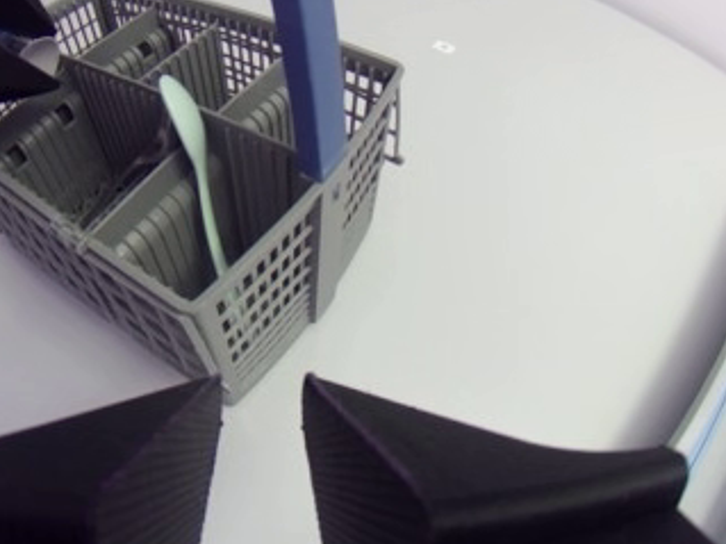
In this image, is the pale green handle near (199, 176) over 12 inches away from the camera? no
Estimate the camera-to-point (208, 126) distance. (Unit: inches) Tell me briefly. The range from the camera to point (208, 126) is 7.8 inches.
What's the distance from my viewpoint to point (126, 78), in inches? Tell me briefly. From where the picture was taken, point (126, 78) is about 8.1 inches away.
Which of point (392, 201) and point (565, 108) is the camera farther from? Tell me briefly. From the camera's viewpoint, the farther of point (392, 201) and point (565, 108) is point (565, 108).
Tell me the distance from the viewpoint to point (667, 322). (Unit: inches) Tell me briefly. In this image, the depth of point (667, 322) is roughly 12.0 inches.
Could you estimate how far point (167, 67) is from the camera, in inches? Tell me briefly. Point (167, 67) sits 9.1 inches from the camera.
